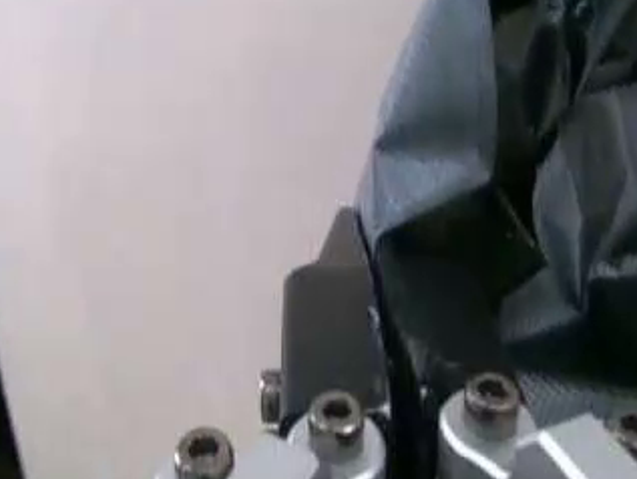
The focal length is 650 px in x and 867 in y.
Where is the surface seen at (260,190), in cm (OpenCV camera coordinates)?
(-3.9, -2.4, 43.4)

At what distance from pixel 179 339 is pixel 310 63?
0.639 ft

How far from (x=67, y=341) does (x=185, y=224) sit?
0.558 ft

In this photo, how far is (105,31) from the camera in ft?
1.573

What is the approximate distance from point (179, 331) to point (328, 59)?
20.0 centimetres

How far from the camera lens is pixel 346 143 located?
0.396m

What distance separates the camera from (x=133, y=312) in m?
0.515

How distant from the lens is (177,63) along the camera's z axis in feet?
1.478

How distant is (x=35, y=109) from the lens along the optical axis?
0.533 metres

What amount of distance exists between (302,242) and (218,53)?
4.33 inches

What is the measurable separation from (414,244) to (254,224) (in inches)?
12.30

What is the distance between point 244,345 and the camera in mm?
466

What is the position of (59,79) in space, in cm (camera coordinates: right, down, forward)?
(-20.6, -9.5, 51.2)

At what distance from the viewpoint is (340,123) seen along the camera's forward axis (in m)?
0.396

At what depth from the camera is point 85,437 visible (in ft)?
1.882

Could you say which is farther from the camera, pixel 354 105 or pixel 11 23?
pixel 11 23

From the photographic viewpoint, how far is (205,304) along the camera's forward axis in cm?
47.5

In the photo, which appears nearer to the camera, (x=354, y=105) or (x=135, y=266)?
(x=354, y=105)

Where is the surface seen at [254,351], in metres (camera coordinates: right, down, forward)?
(-0.046, 0.059, 0.463)

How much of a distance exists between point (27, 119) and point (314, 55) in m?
0.281
